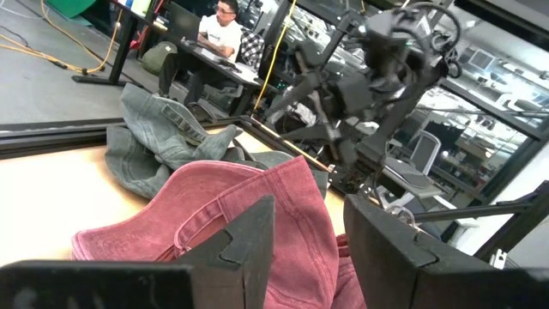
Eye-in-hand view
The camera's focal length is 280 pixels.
Is the red hat at <297, 220> more distant from the camera than 0.6 m? (Y/N)
N
the camera and the surface at <386, 81> less than 0.3 m apart? (Y/N)
N
quick q: the surface at <281, 145> farther from cam than the surface at <147, 48>? (Y/N)
N
What's the depth to the surface at <214, 27> in metres? Number only.
2.60
Which has the lower depth value, the surface at <250, 251> or the surface at <78, 27>?
surface at <250, 251>
what depth is the surface at <495, 47> at
I need it in metres. Number only.
3.22
